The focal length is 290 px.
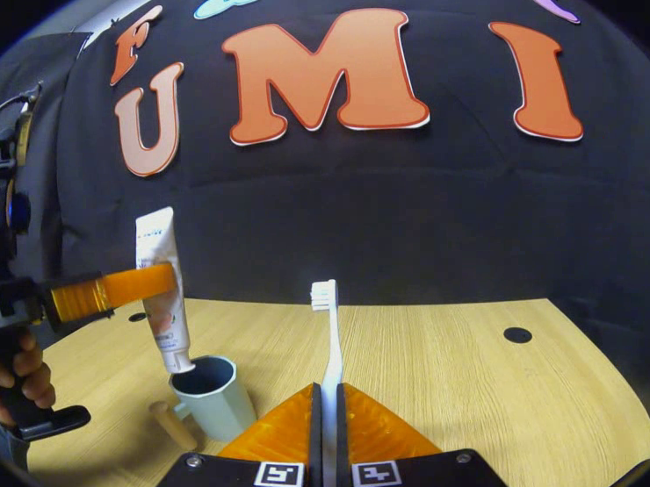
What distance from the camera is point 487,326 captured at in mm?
410

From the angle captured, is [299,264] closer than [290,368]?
No

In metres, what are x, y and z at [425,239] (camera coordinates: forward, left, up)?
(0.485, -0.181, 0.011)

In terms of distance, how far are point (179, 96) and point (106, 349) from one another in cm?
63.9

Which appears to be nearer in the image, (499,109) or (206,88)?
(499,109)

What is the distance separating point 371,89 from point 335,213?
26.6 centimetres

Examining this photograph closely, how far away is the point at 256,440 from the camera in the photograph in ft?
0.252

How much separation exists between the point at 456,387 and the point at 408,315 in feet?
0.715

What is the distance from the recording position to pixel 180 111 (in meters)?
0.513

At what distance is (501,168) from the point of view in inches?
15.67

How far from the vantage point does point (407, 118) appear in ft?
1.350

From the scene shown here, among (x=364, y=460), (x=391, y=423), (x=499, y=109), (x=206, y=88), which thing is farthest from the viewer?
(x=206, y=88)

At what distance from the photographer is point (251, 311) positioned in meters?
0.570

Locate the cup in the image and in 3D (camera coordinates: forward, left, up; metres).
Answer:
[212, 398], at (0.195, 0.099, -0.151)

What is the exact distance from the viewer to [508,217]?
0.424 metres

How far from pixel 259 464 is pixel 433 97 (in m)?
0.522

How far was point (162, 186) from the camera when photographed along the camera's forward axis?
591 mm

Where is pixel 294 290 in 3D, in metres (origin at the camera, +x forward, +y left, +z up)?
(0.598, 0.066, -0.116)
